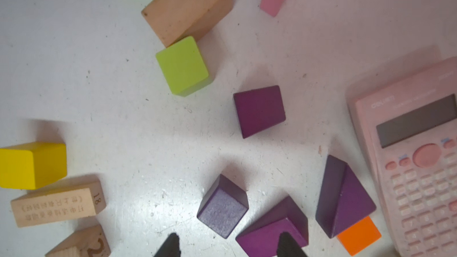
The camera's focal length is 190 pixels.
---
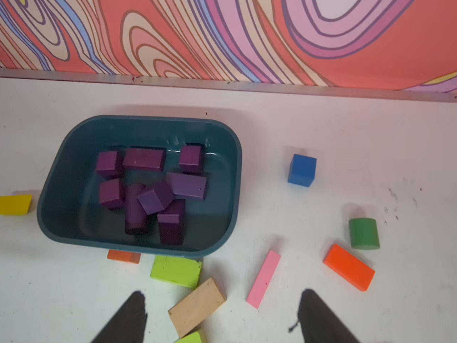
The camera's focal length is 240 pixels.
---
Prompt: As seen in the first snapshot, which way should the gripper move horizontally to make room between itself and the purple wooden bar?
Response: Left

